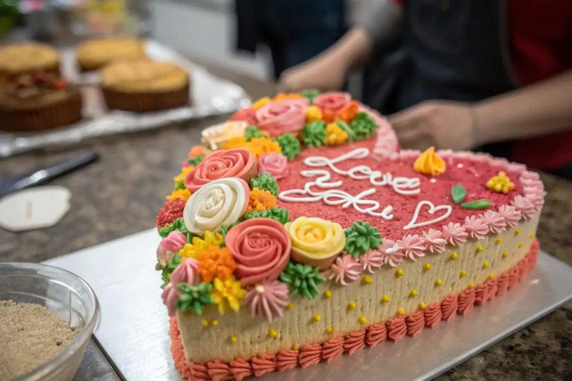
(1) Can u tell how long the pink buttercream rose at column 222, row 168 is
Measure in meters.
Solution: around 0.050 m
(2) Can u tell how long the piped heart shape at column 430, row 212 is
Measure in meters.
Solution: around 0.035 m
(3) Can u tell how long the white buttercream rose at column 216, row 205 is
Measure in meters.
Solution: around 0.047 m
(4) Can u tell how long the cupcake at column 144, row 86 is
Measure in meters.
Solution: around 0.094 m
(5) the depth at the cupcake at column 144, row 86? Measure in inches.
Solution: 34.5 in from the camera.
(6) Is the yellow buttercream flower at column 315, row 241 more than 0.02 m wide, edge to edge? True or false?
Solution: true
